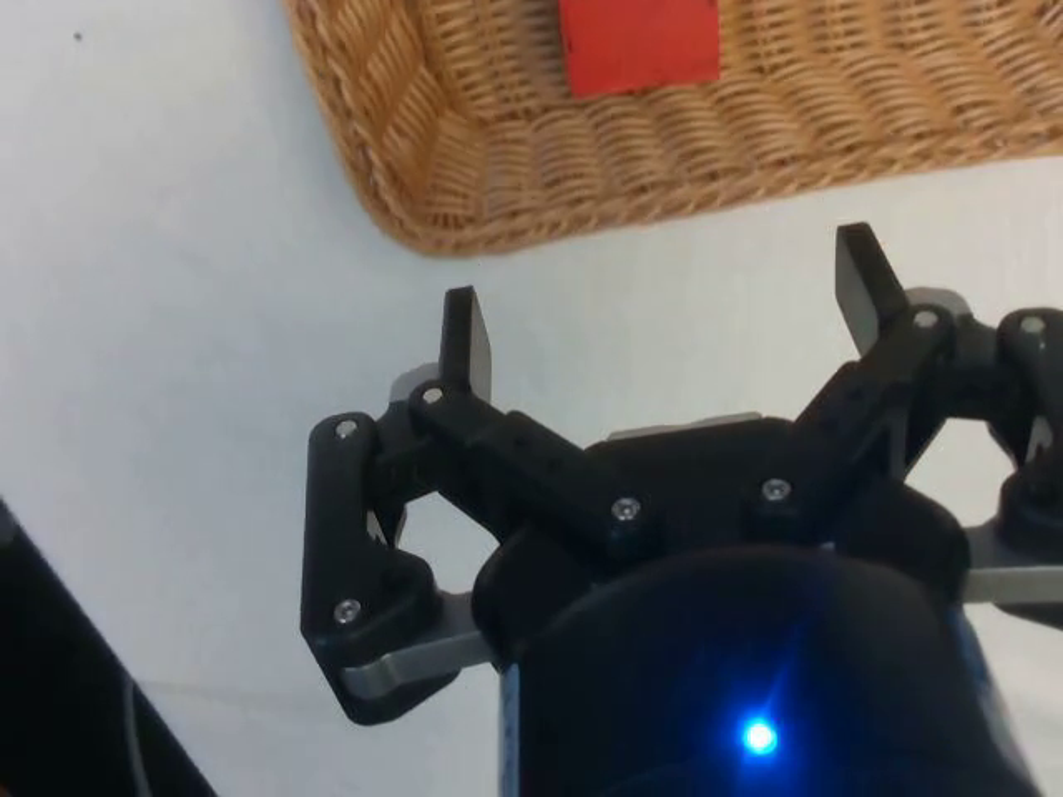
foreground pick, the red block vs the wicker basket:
The red block.
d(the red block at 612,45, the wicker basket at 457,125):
4 inches.
